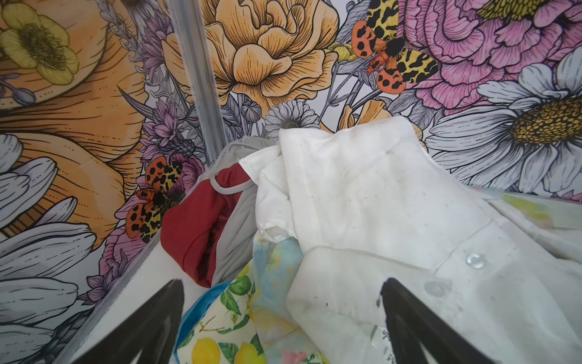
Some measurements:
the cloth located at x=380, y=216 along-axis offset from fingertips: 98 mm.
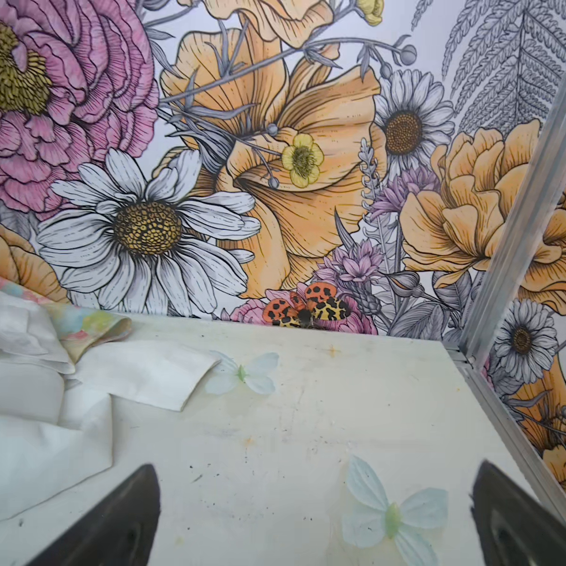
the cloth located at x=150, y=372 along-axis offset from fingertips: 252 mm.
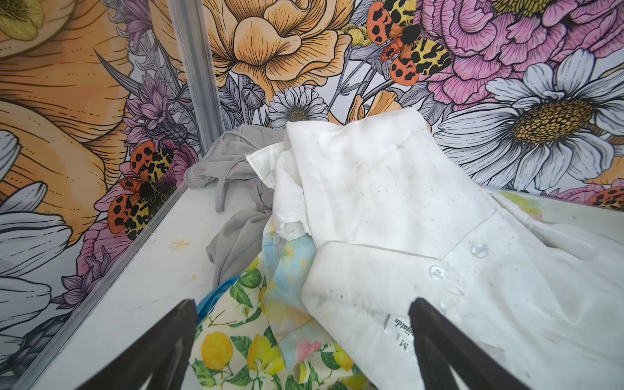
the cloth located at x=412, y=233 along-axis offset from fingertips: 97 mm.
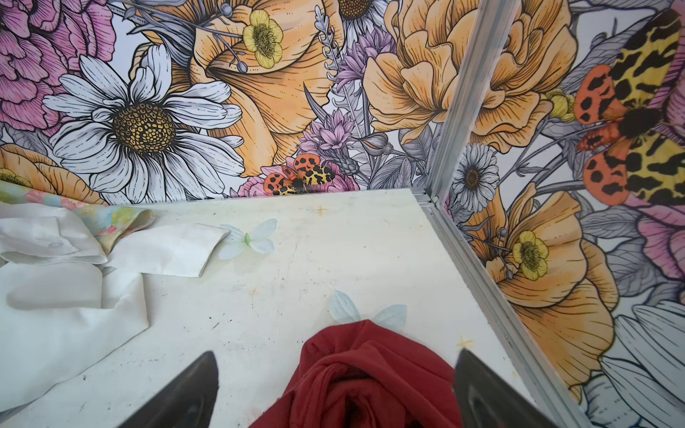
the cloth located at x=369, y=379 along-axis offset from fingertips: 50 mm.
